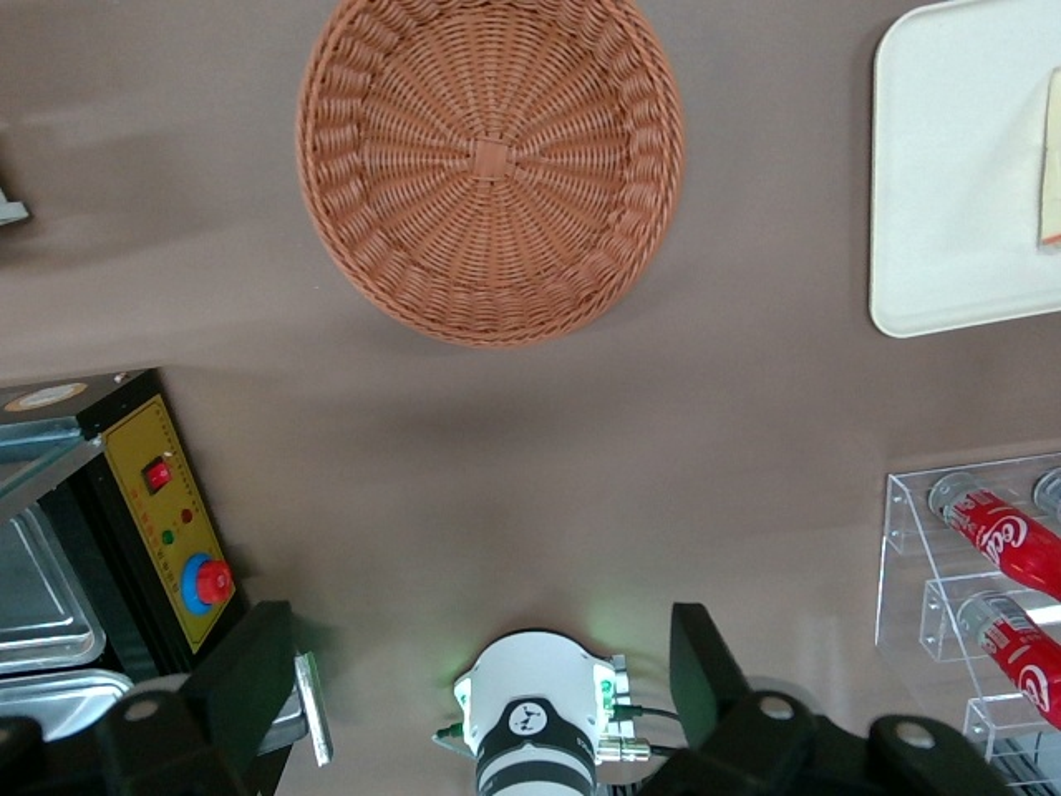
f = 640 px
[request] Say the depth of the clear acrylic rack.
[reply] 699 millimeters
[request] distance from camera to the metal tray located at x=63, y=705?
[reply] 604 millimeters
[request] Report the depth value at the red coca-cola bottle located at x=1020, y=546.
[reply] 547 millimeters
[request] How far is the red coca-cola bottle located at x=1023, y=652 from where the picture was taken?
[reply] 550 millimeters
